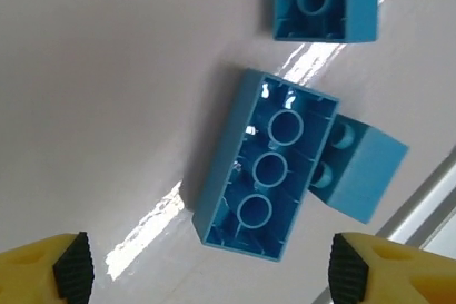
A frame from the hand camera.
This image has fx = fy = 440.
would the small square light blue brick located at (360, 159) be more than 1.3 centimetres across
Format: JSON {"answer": true}
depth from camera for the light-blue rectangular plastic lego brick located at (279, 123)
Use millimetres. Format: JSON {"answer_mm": 161}
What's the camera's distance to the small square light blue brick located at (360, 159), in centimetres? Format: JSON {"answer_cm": 15}
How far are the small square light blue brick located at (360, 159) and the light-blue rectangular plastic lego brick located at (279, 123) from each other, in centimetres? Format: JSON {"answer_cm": 3}
